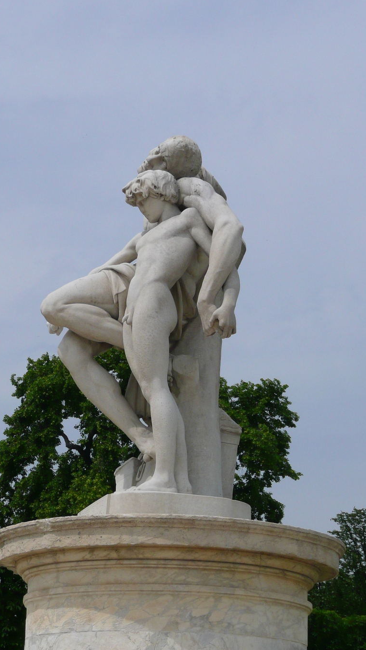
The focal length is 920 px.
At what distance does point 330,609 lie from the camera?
1320 inches

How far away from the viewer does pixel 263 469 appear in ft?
72.7

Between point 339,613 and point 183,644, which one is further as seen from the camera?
point 339,613

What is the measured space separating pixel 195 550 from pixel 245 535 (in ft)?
0.94

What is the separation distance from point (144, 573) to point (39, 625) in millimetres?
792

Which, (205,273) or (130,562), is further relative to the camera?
(205,273)

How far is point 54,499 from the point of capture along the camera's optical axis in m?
21.2

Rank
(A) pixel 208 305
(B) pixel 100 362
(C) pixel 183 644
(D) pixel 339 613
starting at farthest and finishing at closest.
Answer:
(D) pixel 339 613 > (B) pixel 100 362 > (A) pixel 208 305 > (C) pixel 183 644

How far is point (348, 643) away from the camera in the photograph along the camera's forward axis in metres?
27.9

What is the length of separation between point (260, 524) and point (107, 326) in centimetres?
173

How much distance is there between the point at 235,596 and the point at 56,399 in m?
18.3

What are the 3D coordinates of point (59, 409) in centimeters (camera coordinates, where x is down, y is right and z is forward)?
(212, -309, 2312)

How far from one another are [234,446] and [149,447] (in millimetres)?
680

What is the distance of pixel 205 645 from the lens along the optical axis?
4926mm

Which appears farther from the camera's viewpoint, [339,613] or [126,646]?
[339,613]

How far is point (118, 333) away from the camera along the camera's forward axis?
599 cm

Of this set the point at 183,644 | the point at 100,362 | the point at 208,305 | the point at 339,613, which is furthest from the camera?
the point at 339,613

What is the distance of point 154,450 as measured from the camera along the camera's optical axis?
18.6 ft

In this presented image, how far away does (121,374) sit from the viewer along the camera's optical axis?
70.7ft

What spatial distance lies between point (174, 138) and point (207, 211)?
72cm

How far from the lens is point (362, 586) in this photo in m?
33.8

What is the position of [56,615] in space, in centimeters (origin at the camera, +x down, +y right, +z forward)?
(163, -71, 519)

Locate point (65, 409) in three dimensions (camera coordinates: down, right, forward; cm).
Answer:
(212, -295, 2318)
